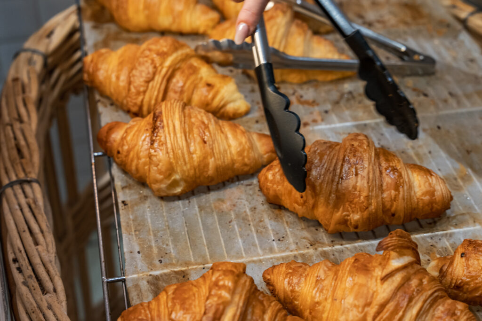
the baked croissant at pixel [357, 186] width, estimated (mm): 75
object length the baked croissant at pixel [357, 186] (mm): 150
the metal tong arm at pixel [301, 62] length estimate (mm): 225
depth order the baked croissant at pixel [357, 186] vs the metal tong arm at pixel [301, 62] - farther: metal tong arm
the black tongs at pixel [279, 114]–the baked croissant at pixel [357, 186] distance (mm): 83
